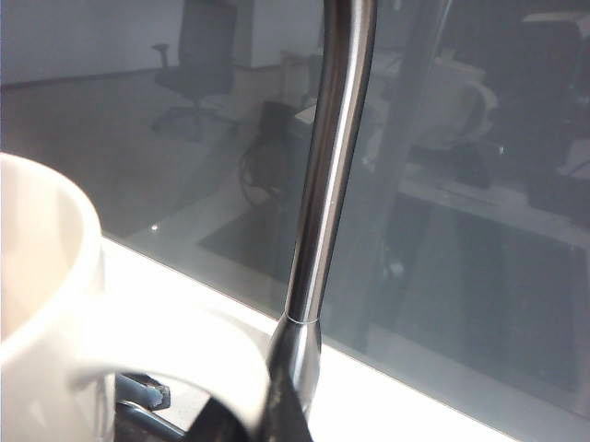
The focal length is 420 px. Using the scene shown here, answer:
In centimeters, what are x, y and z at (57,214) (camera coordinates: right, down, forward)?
(-5.1, -0.1, 8.9)

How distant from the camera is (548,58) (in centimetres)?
23.1

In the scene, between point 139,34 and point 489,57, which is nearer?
point 489,57

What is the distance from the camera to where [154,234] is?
1.407ft

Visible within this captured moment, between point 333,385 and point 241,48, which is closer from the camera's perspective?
point 241,48

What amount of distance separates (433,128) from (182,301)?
284 mm

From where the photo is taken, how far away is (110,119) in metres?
0.395

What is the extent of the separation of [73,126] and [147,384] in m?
0.291

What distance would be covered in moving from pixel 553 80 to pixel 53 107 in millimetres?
435

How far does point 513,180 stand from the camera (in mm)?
263

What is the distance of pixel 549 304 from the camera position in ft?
0.924

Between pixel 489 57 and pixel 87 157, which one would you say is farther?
pixel 87 157

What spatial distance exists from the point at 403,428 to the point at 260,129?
10.50 inches

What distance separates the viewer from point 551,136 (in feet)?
0.801

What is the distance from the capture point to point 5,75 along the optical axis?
1.441ft

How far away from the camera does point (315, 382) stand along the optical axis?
11.88 inches

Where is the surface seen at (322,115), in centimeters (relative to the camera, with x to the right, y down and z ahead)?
(1.2, -5.5, 22.2)
